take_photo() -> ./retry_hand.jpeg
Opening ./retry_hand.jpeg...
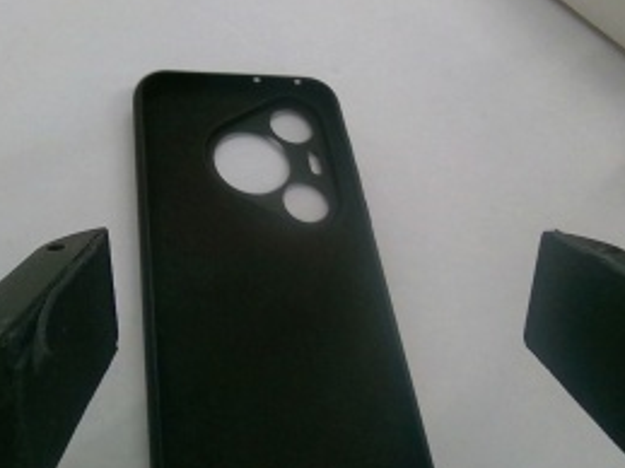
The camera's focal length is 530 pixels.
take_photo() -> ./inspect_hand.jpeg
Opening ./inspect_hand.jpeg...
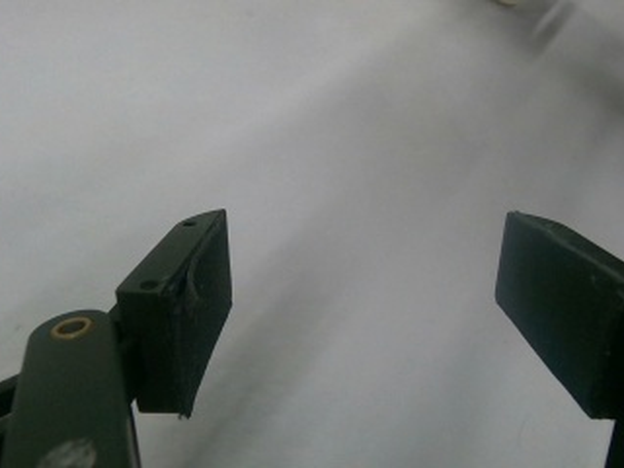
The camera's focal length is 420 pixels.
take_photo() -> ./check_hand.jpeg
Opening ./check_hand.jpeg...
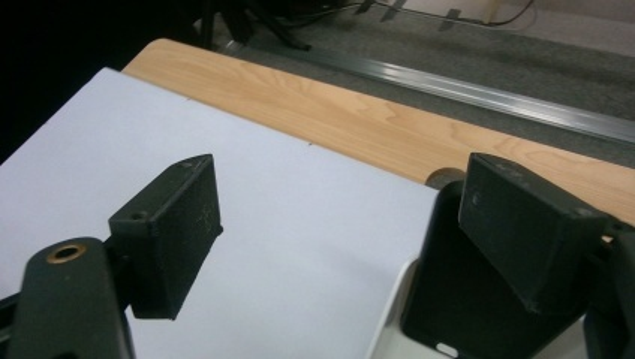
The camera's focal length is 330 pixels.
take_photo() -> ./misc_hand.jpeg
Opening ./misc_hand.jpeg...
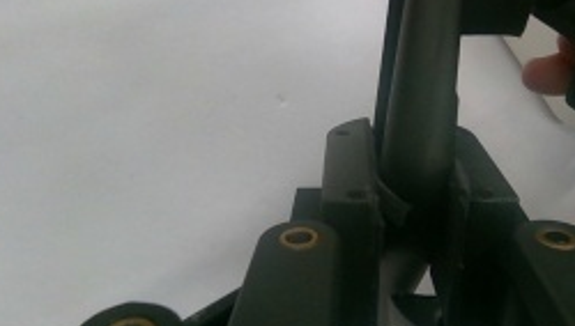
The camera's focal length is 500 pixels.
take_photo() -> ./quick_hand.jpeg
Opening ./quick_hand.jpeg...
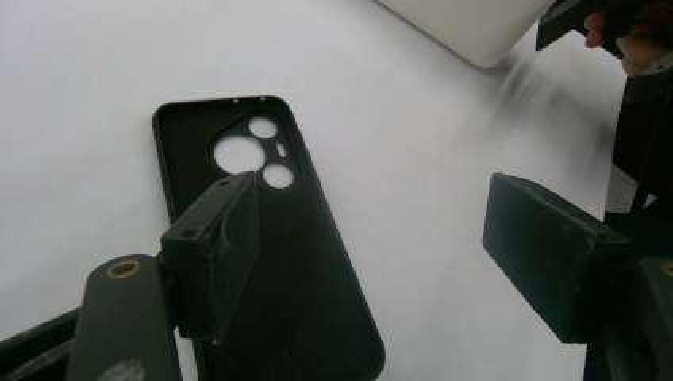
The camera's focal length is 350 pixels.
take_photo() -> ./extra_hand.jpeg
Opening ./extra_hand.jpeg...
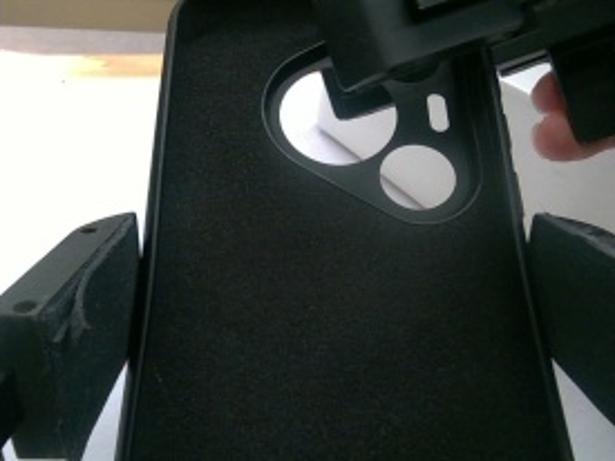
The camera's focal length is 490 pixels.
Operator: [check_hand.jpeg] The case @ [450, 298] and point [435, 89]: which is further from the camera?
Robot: point [435, 89]
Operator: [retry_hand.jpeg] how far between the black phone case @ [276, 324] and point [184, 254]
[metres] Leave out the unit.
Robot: 0.038
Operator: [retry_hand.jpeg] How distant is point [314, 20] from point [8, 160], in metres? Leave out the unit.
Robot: 0.153
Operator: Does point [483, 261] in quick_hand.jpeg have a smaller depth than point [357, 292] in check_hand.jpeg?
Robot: yes
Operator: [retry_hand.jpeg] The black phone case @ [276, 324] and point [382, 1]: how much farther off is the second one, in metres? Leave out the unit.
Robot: 0.109
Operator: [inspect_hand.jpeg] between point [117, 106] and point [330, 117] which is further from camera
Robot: point [330, 117]
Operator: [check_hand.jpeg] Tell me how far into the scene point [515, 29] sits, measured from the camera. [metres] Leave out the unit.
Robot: 1.245
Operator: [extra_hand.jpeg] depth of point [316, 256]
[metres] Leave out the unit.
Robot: 0.094
